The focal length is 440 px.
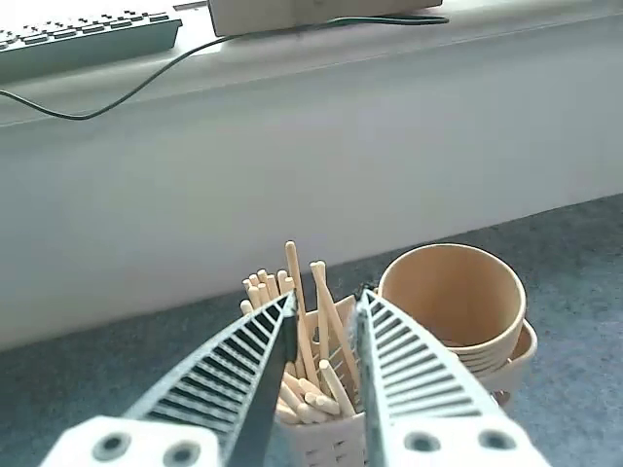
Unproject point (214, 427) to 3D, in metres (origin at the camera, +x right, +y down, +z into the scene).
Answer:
(-0.018, 0.036, 0.082)

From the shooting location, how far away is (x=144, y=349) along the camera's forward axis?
467 millimetres

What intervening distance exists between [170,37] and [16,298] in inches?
12.61

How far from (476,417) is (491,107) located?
1.429 ft

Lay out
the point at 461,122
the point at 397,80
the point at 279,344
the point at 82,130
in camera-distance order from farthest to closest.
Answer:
the point at 461,122
the point at 397,80
the point at 82,130
the point at 279,344

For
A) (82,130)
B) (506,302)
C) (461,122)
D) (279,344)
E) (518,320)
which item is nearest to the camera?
(279,344)

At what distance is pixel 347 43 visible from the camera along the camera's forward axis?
0.358m

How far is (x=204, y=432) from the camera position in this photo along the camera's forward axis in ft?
0.248

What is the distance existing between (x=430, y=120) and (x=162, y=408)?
1.373ft

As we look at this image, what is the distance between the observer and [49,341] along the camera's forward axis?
19.35 inches

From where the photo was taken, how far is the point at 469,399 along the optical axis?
0.284ft

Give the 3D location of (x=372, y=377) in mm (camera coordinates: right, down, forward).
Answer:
(13, 31, 95)

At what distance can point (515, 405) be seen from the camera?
14.61 inches

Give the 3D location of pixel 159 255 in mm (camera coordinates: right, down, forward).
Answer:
(-162, 23, 469)

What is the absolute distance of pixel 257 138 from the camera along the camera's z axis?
41.6cm

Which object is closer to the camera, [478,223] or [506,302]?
[506,302]

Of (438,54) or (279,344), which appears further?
(438,54)

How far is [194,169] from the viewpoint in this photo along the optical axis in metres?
0.421

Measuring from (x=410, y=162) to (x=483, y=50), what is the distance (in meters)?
0.125

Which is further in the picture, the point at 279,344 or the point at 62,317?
the point at 62,317

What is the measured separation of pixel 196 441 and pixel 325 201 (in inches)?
16.23

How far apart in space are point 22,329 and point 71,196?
184mm

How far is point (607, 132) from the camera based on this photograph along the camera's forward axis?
1.678ft
